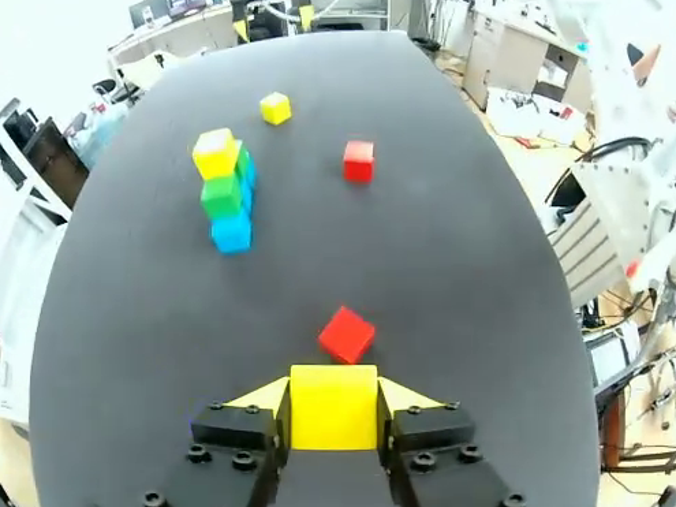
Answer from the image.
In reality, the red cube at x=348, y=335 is 3cm wide.
